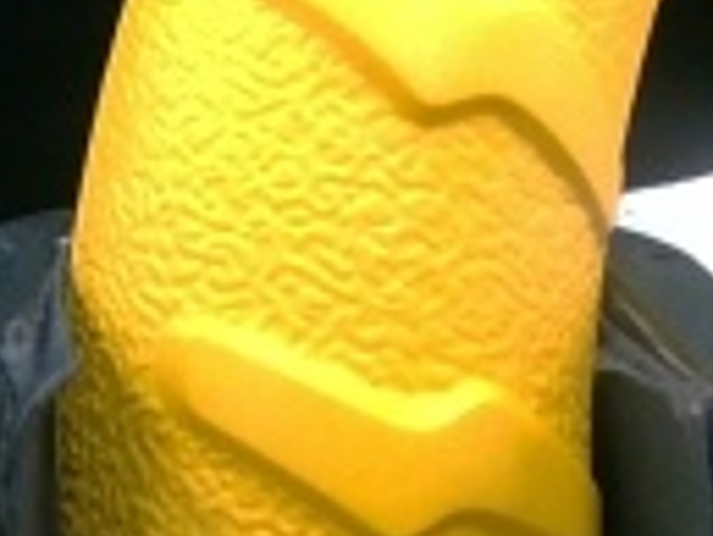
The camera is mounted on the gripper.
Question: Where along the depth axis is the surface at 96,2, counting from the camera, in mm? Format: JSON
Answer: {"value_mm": 1193}

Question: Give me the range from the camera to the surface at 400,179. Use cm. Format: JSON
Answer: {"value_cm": 7.9}

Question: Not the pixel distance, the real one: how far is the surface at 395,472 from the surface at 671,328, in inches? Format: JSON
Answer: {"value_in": 0.9}

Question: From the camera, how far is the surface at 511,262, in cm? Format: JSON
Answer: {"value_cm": 8.1}

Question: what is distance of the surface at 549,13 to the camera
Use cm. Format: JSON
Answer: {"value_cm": 8.1}

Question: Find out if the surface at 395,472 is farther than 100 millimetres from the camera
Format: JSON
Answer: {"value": false}

